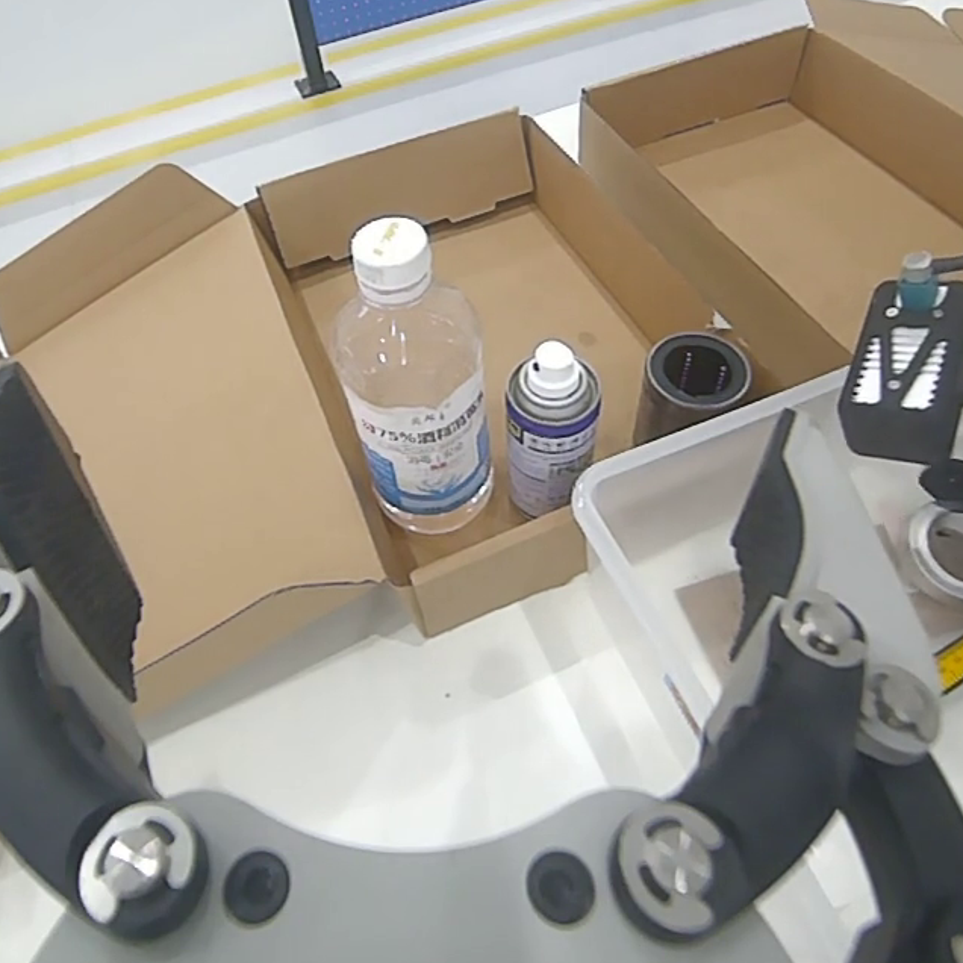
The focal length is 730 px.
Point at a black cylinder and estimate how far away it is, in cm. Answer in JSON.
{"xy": [688, 383], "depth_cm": 37.9}
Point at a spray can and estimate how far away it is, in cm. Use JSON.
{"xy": [553, 429], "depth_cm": 33.4}
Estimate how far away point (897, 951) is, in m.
0.066
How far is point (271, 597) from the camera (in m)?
0.293
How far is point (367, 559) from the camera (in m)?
0.322
